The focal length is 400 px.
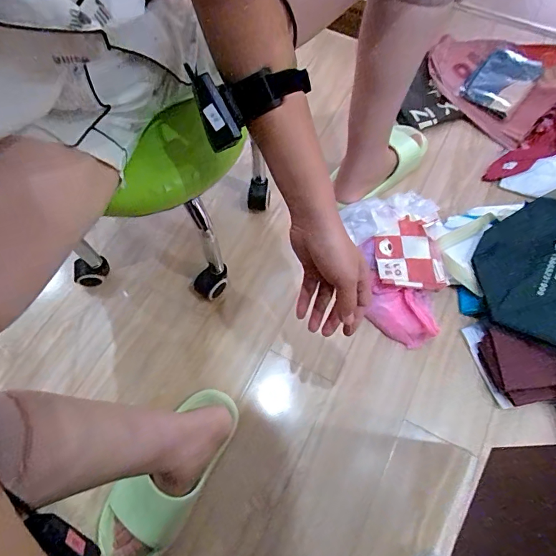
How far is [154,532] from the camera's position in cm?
56.0

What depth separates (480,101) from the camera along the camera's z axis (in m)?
0.897

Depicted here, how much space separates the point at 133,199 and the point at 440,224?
570 mm

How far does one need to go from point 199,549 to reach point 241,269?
0.459 meters

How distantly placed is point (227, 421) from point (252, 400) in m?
0.082

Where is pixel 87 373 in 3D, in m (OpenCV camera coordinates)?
(-0.325, 0.163, 0.685)

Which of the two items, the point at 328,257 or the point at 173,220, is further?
the point at 173,220

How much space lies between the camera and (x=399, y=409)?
0.667 metres

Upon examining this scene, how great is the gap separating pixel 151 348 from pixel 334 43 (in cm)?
82.1

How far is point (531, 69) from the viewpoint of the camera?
897 millimetres

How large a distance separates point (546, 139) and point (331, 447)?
0.758 m

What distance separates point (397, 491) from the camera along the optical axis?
24.13 inches

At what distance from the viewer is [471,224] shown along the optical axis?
768 millimetres

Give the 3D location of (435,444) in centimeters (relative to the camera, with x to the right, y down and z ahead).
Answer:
(24.8, 26.3, 64.0)

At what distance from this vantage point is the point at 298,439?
25.48 inches

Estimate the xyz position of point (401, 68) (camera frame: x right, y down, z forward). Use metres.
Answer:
(0.188, -0.319, 0.614)

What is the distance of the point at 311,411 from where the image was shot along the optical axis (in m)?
0.662

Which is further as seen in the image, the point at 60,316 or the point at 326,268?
the point at 60,316

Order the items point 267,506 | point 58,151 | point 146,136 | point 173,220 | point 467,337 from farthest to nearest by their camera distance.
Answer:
point 173,220
point 467,337
point 267,506
point 146,136
point 58,151

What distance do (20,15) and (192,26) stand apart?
0.296 m

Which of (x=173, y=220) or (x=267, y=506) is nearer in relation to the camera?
(x=267, y=506)

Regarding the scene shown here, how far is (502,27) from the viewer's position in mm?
981

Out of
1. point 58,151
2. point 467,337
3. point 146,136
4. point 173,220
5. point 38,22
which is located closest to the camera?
point 38,22
